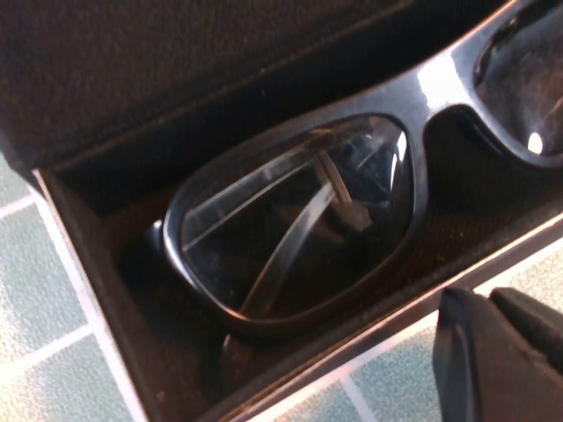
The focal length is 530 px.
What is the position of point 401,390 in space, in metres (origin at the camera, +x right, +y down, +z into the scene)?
(0.032, 0.044, 0.138)

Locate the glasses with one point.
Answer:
[299,238]

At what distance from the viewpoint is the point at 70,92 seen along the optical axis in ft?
0.374

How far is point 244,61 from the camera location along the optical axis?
121 mm

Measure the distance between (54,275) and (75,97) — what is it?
0.058 m

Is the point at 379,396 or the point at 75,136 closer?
the point at 75,136

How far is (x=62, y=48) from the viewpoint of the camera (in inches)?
4.45

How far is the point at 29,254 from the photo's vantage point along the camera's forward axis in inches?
5.97

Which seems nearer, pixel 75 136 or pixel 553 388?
pixel 553 388

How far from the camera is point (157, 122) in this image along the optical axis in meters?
0.119

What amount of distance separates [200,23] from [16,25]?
0.038 metres

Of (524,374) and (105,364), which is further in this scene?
(105,364)

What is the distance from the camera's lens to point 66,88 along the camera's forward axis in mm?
114

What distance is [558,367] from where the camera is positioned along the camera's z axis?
0.081 m

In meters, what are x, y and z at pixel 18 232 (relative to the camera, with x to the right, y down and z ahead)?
(-0.075, 0.004, 0.154)

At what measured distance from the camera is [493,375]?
0.078m

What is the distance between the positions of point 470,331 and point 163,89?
8.0cm
